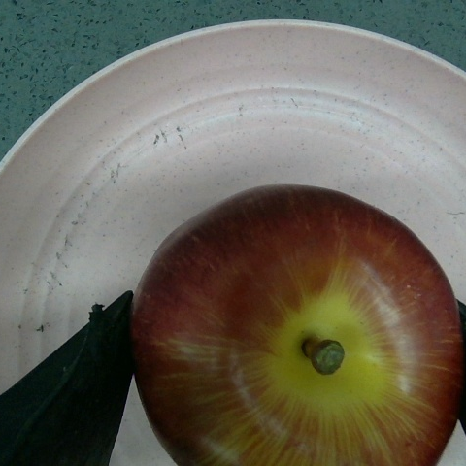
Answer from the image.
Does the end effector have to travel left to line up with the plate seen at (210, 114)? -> yes
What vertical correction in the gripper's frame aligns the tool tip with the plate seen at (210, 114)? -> up by 3.3 cm
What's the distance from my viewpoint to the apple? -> around 7.3 cm
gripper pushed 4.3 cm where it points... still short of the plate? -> yes
